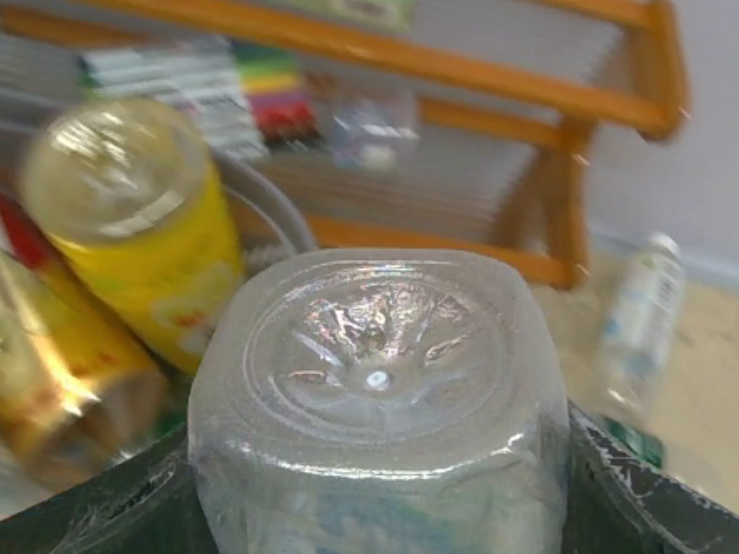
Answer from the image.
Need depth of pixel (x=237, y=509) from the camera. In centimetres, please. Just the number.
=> 11.7
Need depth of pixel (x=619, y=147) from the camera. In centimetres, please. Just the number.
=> 61.9
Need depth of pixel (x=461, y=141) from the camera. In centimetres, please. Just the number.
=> 59.9
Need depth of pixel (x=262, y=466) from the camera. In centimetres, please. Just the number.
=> 11.1
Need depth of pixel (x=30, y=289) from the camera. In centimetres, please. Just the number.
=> 30.1
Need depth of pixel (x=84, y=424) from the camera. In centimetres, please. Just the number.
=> 28.6
